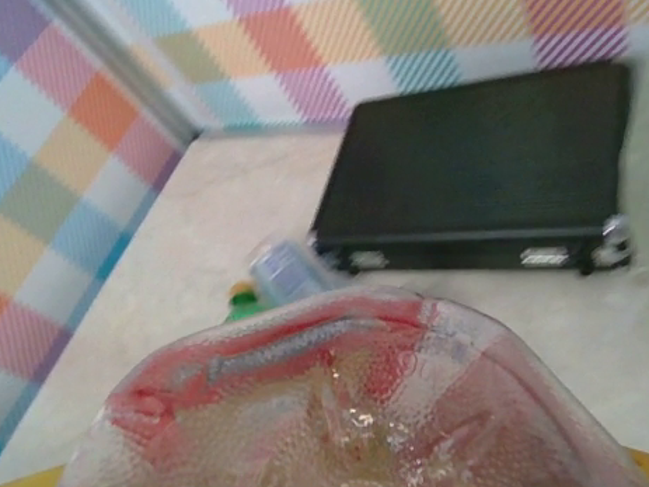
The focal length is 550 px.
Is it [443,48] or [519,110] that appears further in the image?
[443,48]

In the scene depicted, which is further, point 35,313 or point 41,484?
point 35,313

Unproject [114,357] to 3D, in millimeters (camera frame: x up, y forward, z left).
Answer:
(-145, 709, 268)

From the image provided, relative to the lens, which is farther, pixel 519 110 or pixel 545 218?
pixel 519 110

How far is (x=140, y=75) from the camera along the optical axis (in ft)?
2.869

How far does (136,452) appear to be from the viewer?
6.5 cm

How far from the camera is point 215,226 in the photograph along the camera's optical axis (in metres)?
0.762

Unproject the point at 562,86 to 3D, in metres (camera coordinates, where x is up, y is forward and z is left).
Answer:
(0.148, 0.511, -0.224)

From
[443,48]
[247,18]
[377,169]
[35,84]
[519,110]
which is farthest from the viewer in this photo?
[35,84]

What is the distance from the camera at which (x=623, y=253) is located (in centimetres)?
42.2

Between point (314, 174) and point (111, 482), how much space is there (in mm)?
667

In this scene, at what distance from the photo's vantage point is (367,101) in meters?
0.642

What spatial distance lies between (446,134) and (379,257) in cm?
14.1

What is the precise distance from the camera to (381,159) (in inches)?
22.69

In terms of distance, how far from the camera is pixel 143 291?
0.757m

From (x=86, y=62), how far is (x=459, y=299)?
2.160 ft

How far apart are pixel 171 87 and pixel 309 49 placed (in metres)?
0.297

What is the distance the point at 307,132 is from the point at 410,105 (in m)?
0.222

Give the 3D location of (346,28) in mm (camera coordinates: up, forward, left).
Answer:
(247, 641, -26)

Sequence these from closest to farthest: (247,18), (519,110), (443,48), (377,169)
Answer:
(519,110) < (377,169) < (443,48) < (247,18)

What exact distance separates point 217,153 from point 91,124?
0.190 metres

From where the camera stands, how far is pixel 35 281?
0.793 metres

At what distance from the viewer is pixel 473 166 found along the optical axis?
51.0cm
